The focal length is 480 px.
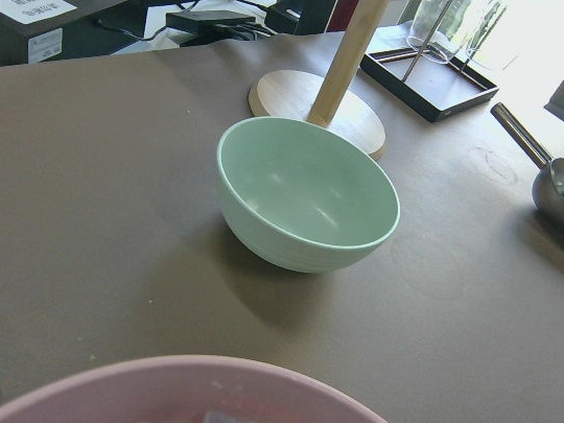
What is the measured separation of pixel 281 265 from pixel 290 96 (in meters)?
0.245

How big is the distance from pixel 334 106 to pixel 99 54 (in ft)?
1.082

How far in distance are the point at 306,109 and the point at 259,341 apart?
27.4 cm

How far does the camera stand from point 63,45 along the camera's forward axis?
55.5 centimetres

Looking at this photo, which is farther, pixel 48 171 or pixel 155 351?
pixel 48 171

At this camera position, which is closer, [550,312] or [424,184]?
[550,312]

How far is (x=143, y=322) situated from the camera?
0.275 m

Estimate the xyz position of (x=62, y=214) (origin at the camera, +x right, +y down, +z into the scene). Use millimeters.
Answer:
(-138, 2, 310)

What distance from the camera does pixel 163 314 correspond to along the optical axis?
28.3 cm

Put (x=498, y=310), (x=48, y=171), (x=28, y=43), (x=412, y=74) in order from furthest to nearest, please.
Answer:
1. (x=412, y=74)
2. (x=28, y=43)
3. (x=498, y=310)
4. (x=48, y=171)

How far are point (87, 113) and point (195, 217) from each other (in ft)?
0.424

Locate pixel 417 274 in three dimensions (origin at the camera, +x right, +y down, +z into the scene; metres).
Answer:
(0.109, 0.050, 0.384)

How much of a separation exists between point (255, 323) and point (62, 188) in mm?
156

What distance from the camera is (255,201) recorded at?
361mm

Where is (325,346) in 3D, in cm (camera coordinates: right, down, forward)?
(2.8, 8.6, 30.4)

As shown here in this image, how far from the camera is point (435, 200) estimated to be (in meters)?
0.472

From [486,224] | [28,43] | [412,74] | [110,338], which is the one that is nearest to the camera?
[110,338]

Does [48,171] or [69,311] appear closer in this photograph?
[69,311]

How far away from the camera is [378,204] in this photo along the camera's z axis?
35.5 cm

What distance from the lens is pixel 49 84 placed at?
39.8 cm

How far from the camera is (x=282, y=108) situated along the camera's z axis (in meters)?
0.477

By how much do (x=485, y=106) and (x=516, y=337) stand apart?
43.7cm

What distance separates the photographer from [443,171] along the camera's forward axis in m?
0.519
